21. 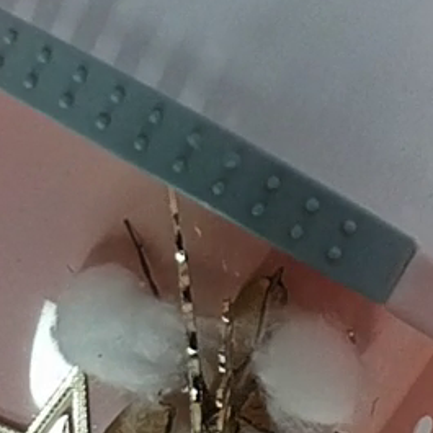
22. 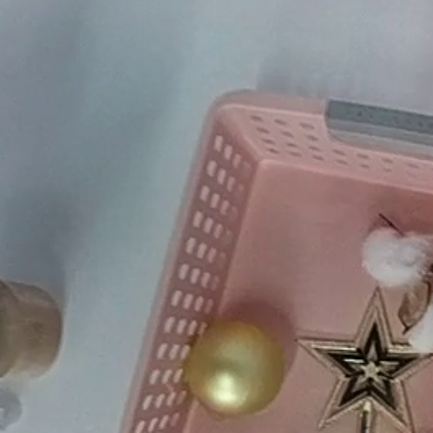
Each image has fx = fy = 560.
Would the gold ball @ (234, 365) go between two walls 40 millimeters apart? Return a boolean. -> false
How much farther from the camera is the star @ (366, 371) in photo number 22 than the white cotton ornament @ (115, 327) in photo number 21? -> 165 millimeters
